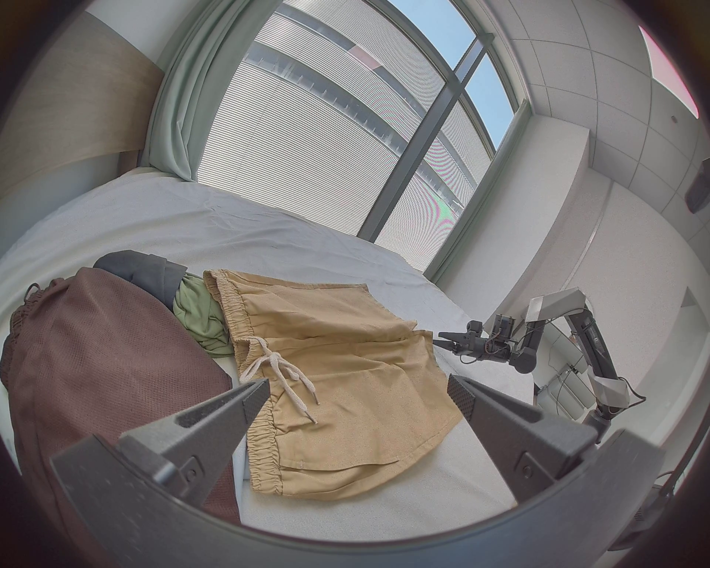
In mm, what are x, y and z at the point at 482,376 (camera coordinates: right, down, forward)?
(422, 301, 519)

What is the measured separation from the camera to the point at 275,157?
3.073 feet

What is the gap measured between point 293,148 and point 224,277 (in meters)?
1.068

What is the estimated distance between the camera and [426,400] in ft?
1.086

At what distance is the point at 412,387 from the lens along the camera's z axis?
32.4 cm

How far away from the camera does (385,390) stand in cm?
30.4

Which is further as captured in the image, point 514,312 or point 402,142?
point 514,312

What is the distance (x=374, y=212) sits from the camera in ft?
5.006

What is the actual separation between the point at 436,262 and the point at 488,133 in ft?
5.286

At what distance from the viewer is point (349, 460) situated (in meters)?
0.170

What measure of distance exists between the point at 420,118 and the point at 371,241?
113.1 centimetres

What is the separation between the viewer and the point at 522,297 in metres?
1.885

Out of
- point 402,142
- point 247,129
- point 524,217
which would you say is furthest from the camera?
point 524,217

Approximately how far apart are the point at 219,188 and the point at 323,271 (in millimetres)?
819

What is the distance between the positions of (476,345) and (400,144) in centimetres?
153.1

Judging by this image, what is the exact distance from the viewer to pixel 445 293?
2097mm

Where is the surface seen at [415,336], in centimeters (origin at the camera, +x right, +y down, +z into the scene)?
(16.5, 14.0, 49.6)

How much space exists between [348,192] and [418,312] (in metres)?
1.042

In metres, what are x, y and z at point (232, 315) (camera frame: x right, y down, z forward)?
(-0.159, 0.040, 0.223)

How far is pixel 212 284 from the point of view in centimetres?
25.1

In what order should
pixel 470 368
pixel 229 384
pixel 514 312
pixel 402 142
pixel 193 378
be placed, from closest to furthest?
pixel 193 378 → pixel 229 384 → pixel 470 368 → pixel 402 142 → pixel 514 312

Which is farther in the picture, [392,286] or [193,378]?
[392,286]

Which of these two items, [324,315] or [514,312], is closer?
[324,315]
